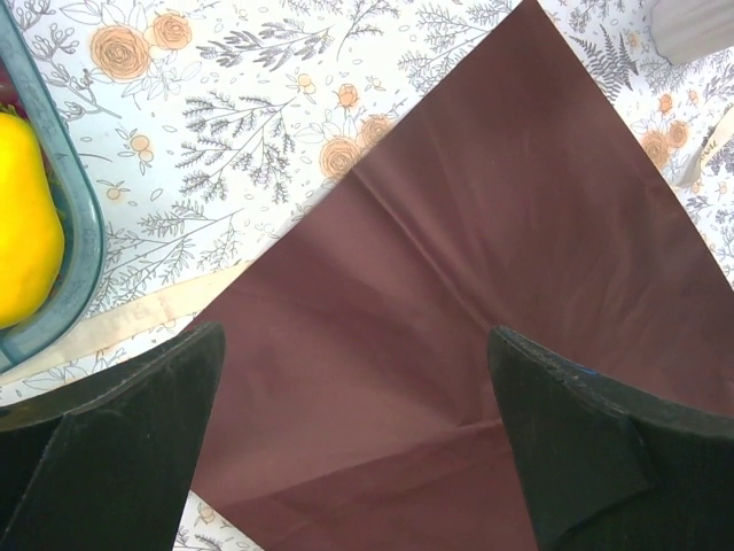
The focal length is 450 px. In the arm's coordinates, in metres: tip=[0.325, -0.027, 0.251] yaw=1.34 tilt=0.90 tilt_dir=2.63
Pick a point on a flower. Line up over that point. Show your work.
Flower: at (118, 48)
Going straight down, the gripper lands at: (263, 294)
Error right in the image ≈ -0.106 m
Error up in the image ≈ 0.181 m
Image right, in the arm's axes = (cos(yaw), sin(yaw)) = (cos(1.34), sin(1.34)) = (0.229, 0.973)
Image up, in the arm's axes = (-sin(yaw), cos(yaw)) = (-0.973, 0.229)
Move = error right × image right + error up × image up = -0.106 × (0.229, 0.973) + 0.181 × (-0.973, 0.229) = (-0.200, -0.062) m
Target = tip + move = (0.325, -0.027) + (-0.200, -0.062) = (0.125, -0.089) m
Distance to move = √((-0.200)² + (-0.062)²) = 0.209 m
Lined up already (within 0.02 m)? 0.209 ≥ 0.02, so no
